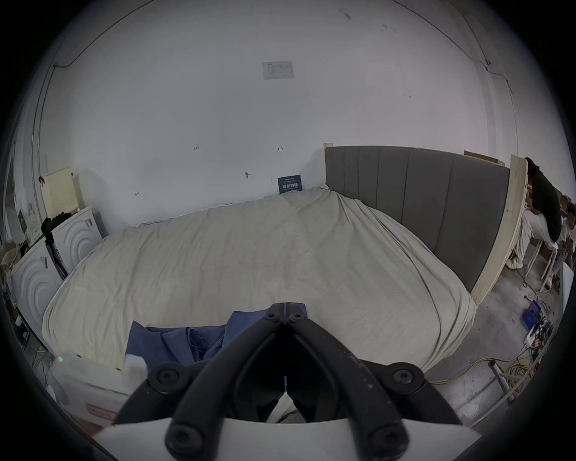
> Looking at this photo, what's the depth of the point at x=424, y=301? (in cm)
28.3 cm
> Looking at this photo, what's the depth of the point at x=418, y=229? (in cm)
42.3 cm
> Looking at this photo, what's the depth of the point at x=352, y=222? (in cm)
61.2 cm
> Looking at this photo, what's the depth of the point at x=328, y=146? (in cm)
110.9 cm
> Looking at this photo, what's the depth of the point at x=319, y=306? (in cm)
34.2 cm
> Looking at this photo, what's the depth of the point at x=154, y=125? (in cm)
85.1 cm
